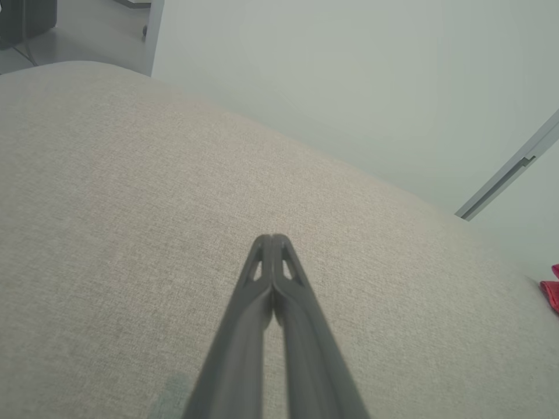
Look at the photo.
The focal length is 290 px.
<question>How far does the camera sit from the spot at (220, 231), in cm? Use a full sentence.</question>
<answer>The spot at (220, 231) lies at roughly 24 cm from the camera.</answer>
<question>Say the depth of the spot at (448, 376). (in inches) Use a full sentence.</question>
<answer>In this image, the depth of the spot at (448, 376) is roughly 9 in.</answer>
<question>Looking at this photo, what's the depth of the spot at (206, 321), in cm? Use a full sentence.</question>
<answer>The estimated depth of the spot at (206, 321) from the camera is 18 cm.</answer>
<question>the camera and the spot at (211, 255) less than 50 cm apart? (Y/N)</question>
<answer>Y.</answer>
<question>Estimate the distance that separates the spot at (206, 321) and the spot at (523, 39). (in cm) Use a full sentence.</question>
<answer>Taking depth into account, the spot at (206, 321) and the spot at (523, 39) are 81 cm apart.</answer>
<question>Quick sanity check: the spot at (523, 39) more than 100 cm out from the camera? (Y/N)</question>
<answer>N.</answer>
